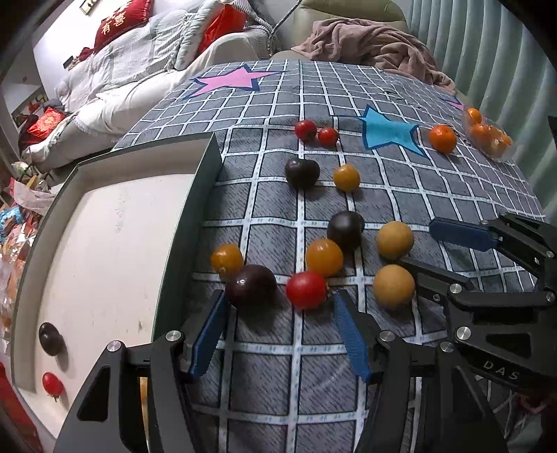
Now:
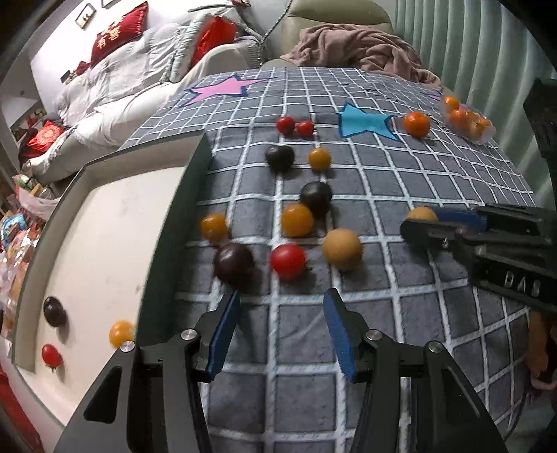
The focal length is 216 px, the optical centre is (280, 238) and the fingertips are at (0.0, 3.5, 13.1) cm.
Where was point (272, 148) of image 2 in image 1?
[294, 162]
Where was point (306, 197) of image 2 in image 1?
[335, 230]
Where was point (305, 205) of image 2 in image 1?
[335, 241]
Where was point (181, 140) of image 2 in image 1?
[186, 142]
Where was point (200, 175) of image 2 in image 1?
[207, 187]
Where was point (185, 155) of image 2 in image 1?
[191, 160]
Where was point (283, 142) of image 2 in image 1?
[302, 150]
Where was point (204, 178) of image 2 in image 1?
[211, 191]
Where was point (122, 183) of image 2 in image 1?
[120, 187]
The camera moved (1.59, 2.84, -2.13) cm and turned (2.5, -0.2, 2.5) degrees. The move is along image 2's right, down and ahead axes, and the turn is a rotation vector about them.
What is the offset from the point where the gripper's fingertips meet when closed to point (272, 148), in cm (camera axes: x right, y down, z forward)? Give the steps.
Match in image 1: (294, 162)
Lens distortion: too large to triangulate
Depth by eye ≈ 18.2 cm
Right of the camera ≈ -0.7 cm
Down from the camera ≈ -8.0 cm
From the fingertips = (right, down, depth) - fingertips = (-0.7, -8.0, 18.2) - (0.0, 3.5, 13.1) = (-0.7, -11.5, 5.1) cm
Between the fingers? no
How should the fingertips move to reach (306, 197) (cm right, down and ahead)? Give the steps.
Match in image 1: (335, 230)
Lens distortion: small
Without the rotation = (335, 230) rotated by (-2.5, 0.2, -2.5) degrees = (336, 237)
Disparity in y = 237 - 197 = 40 px
Pixels from centre = 237 - 238 = -1 px
Depth = (focal length × move down - pixels from centre × move ahead) / disparity = (216 × 2.84 - (-1) × (-2.13)) / 40 = (613.44 - 2.13) / 40 = 611.31 / 40 = 15.3 cm
Right of the camera = (x - centre x) × depth / focal length = (306 - 280) × 15.3 / 216 = 1.8 cm
Down from the camera = (y - centre y) × depth / focal length = (197 - 238) × 15.3 / 216 = -2.9 cm
From the fingertips = (right, down, depth) - fingertips = (1.8, -2.9, 15.3) - (0.0, 3.5, 13.1) = (1.8, -6.4, 2.2) cm
Between the fingers? no
